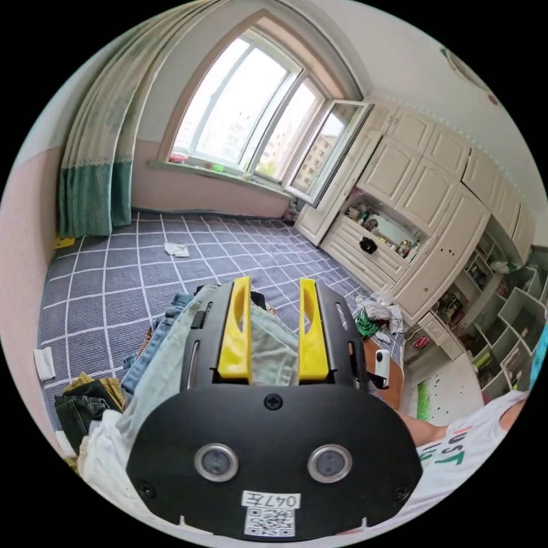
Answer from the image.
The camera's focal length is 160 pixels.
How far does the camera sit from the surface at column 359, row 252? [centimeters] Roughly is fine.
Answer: About 268 centimeters.
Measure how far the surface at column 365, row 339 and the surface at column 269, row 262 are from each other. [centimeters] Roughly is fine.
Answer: About 146 centimeters.
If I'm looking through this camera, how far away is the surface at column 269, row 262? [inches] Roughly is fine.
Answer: About 76 inches.
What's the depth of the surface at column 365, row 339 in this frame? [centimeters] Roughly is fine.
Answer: About 161 centimeters.
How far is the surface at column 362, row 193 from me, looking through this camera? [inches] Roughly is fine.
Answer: About 94 inches.
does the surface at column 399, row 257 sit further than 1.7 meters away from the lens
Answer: Yes.
